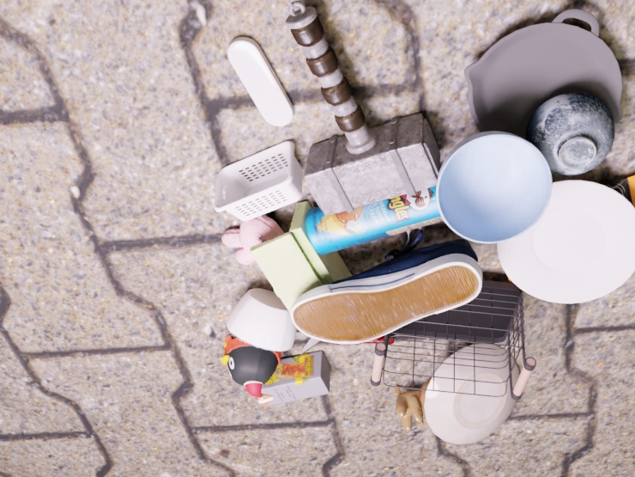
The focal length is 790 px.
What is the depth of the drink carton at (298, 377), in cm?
139.6
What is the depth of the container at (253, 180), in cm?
111.3
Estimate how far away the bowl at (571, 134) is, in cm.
101.0
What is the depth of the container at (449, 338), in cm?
124.5
